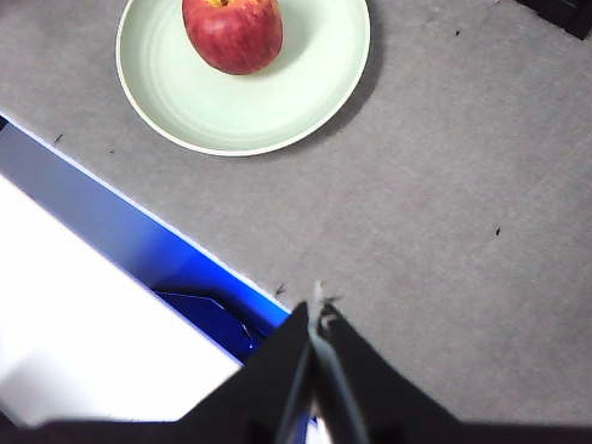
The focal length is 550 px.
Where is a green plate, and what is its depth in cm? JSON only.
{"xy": [208, 109], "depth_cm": 43.0}
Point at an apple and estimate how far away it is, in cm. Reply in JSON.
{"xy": [232, 21], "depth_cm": 37.8}
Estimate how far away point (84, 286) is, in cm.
40.0
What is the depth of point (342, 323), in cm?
11.6
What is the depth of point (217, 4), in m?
0.383
